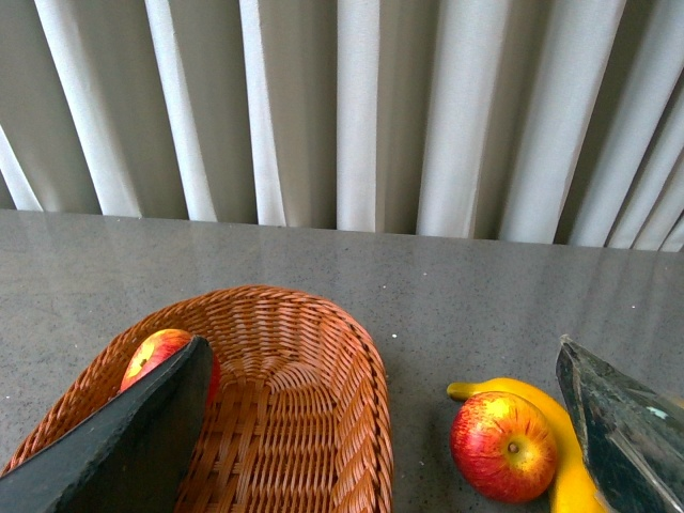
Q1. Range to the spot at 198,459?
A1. 33.0 cm

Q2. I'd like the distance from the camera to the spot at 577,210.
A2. 66.4 cm

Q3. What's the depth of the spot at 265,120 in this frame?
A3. 58.7 cm

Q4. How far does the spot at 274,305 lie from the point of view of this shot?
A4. 42.1 cm

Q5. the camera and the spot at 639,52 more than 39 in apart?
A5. Nope

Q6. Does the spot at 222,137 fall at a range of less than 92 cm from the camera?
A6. Yep

